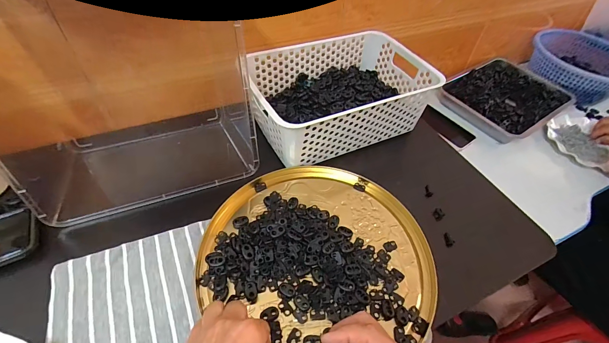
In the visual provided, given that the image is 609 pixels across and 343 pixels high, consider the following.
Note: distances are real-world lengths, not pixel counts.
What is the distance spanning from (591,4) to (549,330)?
0.981 m

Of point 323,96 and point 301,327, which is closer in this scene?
point 301,327

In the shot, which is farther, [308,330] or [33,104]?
[33,104]

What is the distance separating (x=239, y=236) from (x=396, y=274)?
0.686ft

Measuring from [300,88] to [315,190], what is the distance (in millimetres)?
219

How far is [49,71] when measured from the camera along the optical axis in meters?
0.449

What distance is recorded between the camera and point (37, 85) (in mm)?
458

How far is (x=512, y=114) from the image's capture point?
740 millimetres

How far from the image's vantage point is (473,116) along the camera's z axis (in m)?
0.770

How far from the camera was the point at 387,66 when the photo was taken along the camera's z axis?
0.624 metres

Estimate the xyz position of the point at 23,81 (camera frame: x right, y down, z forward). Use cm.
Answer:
(-40.5, -13.0, 44.3)

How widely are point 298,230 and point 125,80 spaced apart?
38.4 cm

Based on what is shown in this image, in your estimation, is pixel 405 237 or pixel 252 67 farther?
pixel 252 67

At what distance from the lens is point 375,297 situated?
374mm

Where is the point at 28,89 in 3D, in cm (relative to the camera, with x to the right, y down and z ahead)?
(-40.6, -12.0, 45.2)

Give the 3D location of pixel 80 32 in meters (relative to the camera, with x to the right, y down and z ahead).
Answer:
(-0.320, -0.199, 0.439)

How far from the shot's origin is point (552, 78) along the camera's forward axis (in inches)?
35.02

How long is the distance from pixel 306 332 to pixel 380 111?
334mm

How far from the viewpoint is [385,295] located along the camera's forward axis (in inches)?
14.85

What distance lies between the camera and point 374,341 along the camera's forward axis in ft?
0.813

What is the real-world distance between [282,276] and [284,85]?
1.210 feet

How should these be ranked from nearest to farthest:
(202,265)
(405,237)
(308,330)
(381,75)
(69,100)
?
(308,330)
(202,265)
(405,237)
(69,100)
(381,75)

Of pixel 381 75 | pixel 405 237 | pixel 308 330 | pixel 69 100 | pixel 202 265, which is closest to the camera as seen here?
pixel 308 330
